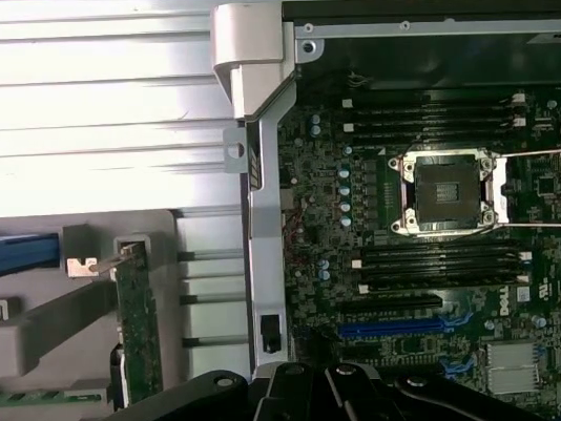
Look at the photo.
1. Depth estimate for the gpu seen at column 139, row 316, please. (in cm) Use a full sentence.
From where the picture was taken, the gpu seen at column 139, row 316 is about 32 cm away.
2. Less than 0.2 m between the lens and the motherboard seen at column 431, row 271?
No
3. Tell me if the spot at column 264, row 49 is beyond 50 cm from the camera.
No
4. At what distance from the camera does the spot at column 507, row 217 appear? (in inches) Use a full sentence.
Along the camera's viewing axis, the spot at column 507, row 217 is 14 in out.
